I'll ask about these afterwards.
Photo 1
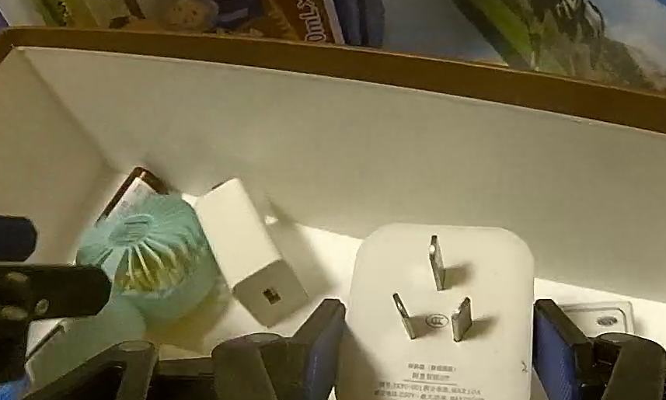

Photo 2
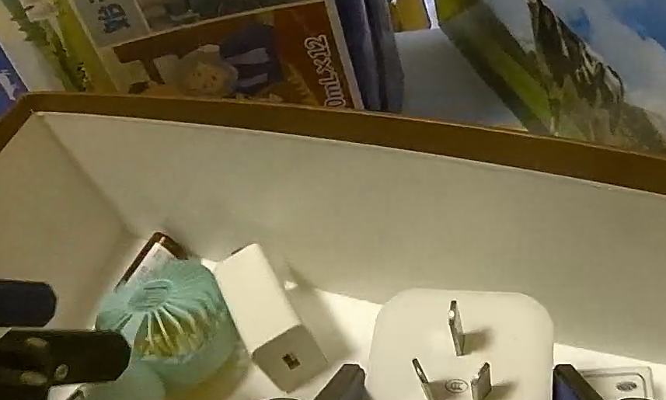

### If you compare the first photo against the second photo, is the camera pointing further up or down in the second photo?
Up.

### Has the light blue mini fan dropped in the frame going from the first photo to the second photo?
Yes.

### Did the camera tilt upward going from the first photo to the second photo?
Yes.

